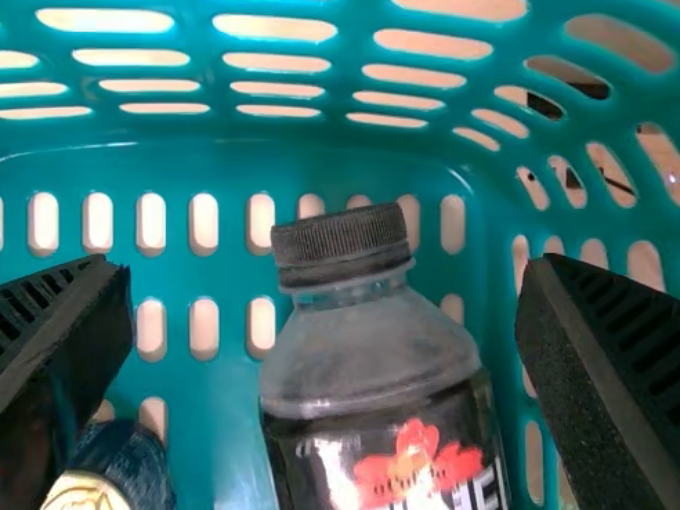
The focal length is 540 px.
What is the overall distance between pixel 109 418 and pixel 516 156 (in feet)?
0.540

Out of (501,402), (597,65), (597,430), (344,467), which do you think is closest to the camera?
(597,430)

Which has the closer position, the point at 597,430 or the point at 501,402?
the point at 597,430

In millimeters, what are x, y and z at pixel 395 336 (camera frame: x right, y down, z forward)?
(15, 21, 144)

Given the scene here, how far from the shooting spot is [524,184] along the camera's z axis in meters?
0.174

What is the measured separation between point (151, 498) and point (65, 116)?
0.390ft

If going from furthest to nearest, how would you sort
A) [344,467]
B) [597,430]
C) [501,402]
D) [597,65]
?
1. [501,402]
2. [344,467]
3. [597,65]
4. [597,430]

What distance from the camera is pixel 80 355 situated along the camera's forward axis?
0.096 m

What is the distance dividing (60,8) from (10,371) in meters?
0.067

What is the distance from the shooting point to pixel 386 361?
0.140m

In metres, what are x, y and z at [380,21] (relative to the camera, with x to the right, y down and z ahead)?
(0.008, -0.047, 0.106)

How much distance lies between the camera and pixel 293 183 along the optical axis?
7.73 inches

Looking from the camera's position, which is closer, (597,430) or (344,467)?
(597,430)

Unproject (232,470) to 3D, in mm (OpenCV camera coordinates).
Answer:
(-38, 77, 200)

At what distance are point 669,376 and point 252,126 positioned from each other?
0.467ft

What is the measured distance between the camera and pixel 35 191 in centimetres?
18.8

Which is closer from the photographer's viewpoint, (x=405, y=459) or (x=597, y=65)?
(x=597, y=65)

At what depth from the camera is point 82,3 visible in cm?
10.0

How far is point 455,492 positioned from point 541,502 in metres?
0.056

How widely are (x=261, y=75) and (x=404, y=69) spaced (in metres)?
0.036

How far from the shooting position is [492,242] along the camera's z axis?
200mm

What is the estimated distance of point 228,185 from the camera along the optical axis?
194 mm

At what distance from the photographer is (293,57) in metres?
0.128
